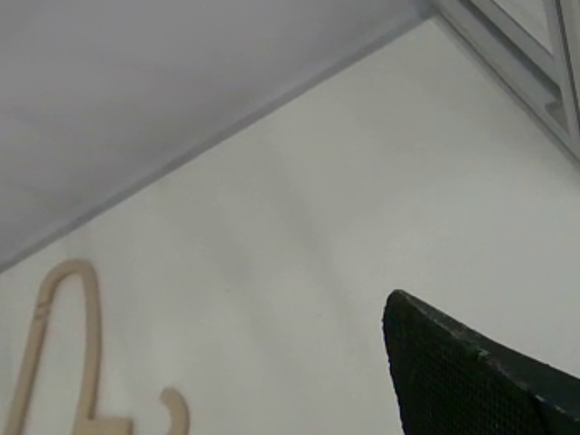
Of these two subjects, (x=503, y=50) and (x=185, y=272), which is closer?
(x=503, y=50)

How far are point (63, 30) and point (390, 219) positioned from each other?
382 mm

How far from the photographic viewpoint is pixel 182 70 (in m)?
0.73

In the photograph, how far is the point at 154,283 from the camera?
2.306 feet

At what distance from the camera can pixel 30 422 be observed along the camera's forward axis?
26.41 inches

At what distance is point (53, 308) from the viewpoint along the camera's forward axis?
2.462 ft

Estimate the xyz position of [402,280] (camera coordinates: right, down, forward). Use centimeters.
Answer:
(9.6, 5.4, 58.2)

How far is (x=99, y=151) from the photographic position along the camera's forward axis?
2.532ft

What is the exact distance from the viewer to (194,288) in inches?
26.61

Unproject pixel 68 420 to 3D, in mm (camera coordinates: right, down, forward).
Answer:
(-231, 213, 651)

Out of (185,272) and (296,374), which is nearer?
(296,374)

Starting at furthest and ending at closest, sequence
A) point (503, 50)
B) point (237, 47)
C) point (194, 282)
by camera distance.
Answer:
1. point (237, 47)
2. point (194, 282)
3. point (503, 50)

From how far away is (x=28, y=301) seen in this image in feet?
2.54

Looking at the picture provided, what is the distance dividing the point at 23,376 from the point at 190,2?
17.92 inches

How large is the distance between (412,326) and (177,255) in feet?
1.95

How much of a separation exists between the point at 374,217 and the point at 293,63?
0.24 metres

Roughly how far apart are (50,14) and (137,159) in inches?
8.72

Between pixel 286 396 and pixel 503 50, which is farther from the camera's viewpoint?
pixel 503 50

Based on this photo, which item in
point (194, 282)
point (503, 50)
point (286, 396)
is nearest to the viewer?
point (286, 396)

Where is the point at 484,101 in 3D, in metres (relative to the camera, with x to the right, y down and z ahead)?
(0.184, -0.111, 0.651)

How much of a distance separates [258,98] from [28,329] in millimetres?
394

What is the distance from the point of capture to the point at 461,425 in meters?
0.11

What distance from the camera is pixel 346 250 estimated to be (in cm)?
62.3
